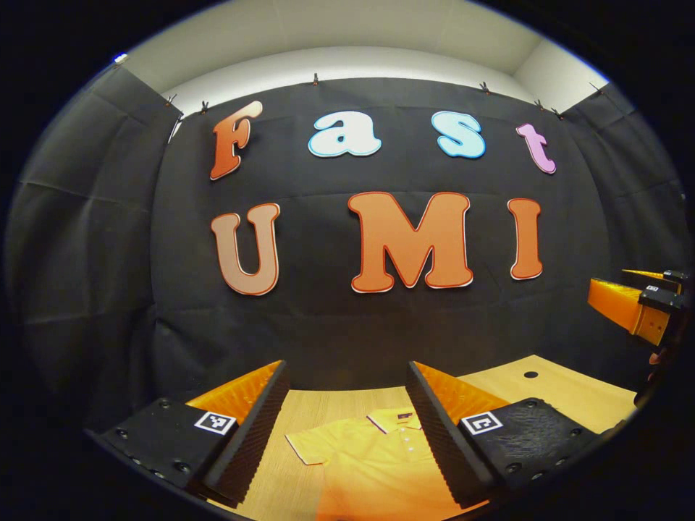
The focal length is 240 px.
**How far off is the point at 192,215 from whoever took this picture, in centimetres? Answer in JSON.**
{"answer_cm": 70.2}

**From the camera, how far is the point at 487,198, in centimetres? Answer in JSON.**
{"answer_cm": 66.1}

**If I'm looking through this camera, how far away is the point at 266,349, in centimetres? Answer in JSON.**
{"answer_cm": 68.2}

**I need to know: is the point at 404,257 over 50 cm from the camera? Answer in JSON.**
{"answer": true}

